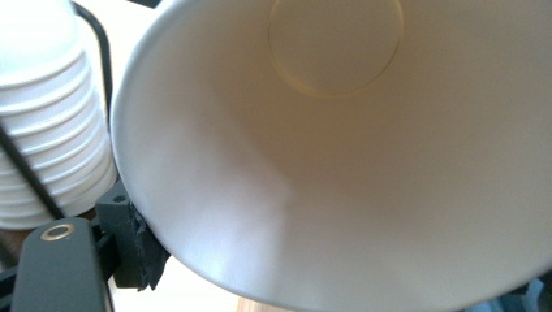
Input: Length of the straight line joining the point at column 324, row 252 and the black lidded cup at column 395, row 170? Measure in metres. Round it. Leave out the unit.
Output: No black lidded cup visible
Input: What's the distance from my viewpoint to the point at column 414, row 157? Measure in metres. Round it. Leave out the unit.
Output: 0.10
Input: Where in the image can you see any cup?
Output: column 326, row 163
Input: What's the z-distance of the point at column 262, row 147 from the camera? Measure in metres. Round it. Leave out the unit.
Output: 0.11
